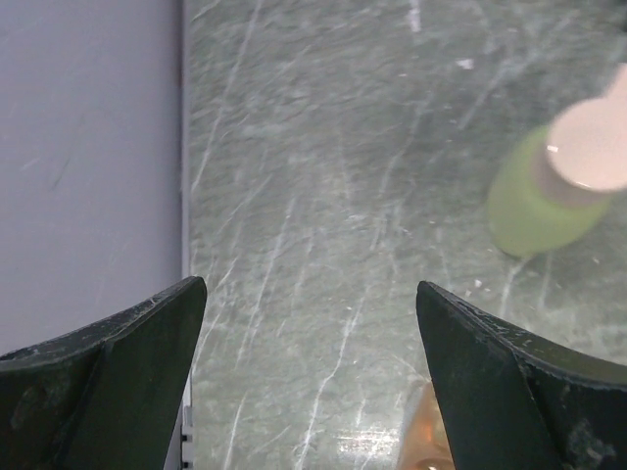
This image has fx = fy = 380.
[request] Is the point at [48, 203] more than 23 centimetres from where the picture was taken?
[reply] Yes.
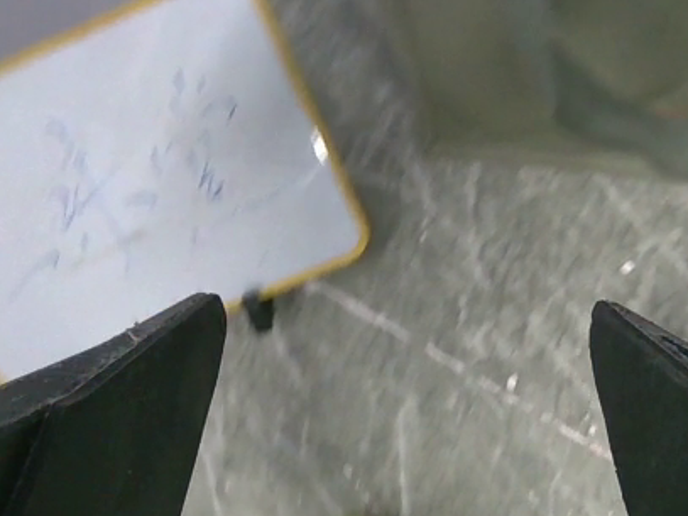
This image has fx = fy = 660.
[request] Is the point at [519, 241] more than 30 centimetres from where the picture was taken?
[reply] Yes.
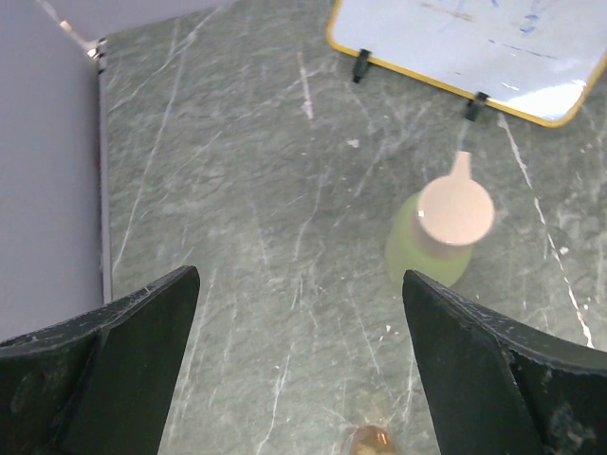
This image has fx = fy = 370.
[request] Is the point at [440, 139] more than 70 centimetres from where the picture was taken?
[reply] No.
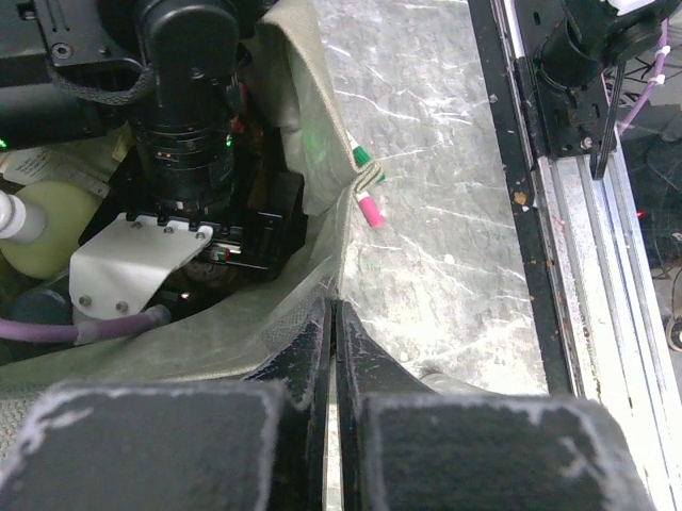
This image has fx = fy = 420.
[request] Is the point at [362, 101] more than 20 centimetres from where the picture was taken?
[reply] Yes.
